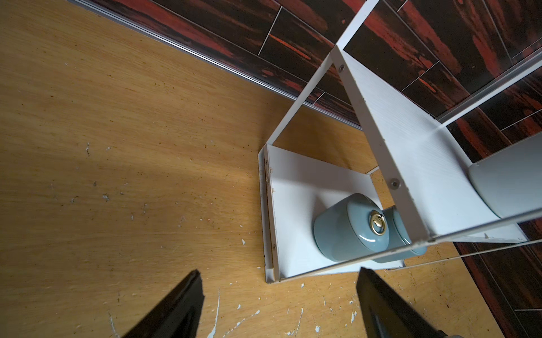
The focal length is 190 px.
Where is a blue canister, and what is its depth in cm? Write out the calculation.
Pixel: (349, 237)
Edges: (315, 239), (384, 217)
Size in pixels = sqrt((384 - 315)**2 + (239 - 217)**2) = 72 px
Real size ~ 9.5 cm
Depth = focal length * real size / size in pixels = 190 * 9.5 / 72 = 25.1 cm
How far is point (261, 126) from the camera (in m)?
0.403
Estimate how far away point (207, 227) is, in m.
0.248
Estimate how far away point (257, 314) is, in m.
0.230
